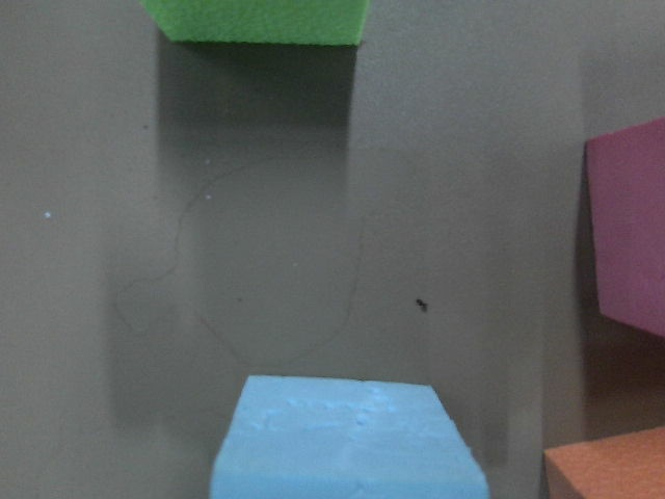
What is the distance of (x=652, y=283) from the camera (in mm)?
132

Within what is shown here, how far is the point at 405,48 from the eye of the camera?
156 millimetres

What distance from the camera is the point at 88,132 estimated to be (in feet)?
0.51

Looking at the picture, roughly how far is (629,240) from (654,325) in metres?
0.03

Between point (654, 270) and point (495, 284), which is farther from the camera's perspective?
point (495, 284)

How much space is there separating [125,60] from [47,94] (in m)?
0.03

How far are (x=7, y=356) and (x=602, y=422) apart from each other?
8.06 inches

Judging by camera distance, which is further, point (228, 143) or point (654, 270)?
point (228, 143)

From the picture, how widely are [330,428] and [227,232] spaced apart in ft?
0.23

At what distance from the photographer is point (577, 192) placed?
0.16 m

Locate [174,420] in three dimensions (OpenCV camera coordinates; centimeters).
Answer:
(-5.4, 5.9, 16.3)

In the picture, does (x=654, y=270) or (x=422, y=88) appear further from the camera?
(x=422, y=88)

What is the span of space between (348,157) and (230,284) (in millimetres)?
58

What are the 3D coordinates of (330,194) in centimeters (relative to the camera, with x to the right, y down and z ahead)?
(-0.1, -1.8, 15.9)

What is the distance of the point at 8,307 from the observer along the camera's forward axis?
0.520 feet

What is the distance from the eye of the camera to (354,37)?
14.9 cm

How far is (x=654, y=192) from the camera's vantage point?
12.7 centimetres

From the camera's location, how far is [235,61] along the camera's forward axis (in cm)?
15.4

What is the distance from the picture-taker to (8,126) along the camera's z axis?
0.15 meters

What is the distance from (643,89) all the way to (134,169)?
0.17m

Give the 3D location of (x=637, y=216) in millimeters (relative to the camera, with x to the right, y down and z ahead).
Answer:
(86, -9, 136)
